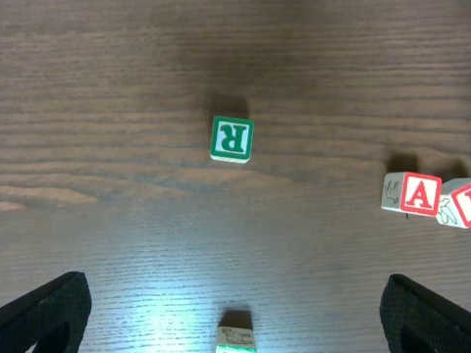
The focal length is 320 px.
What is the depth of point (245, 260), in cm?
26.2
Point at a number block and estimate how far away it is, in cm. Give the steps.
Location: (467, 201)
Edges: (467, 178), (467, 227)
Apparent size = 227 − 178 = 49 px
Real size ≈ 3.7 cm
Distance = focal length × real size ÷ apparent size = 320 × 3.7 ÷ 49 = 24.2 cm
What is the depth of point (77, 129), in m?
0.260
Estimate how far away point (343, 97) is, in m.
0.270
